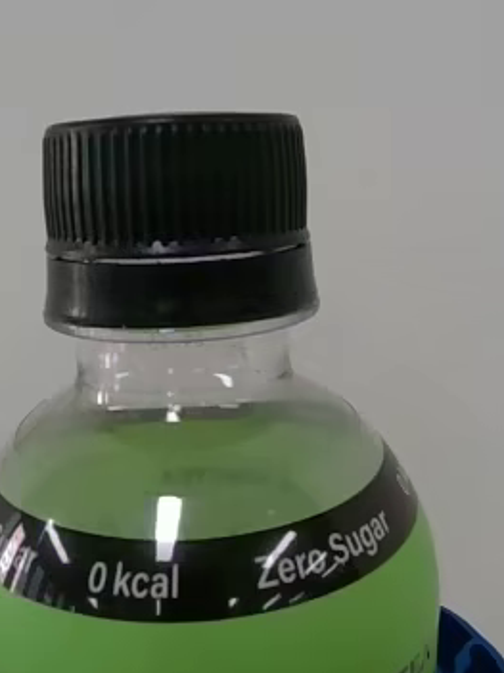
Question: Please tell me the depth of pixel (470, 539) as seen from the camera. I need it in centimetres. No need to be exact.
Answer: 22 cm

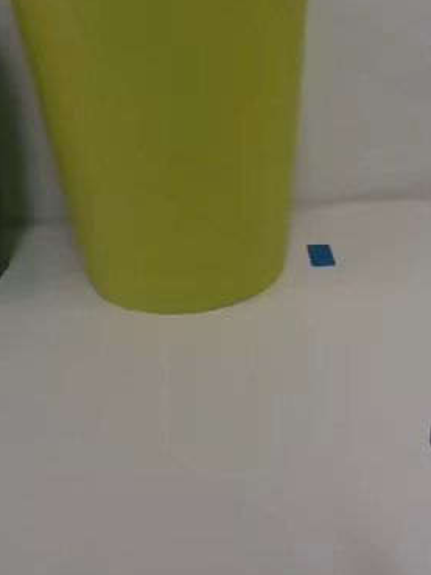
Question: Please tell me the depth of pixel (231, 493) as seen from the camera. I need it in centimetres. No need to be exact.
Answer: 29 cm

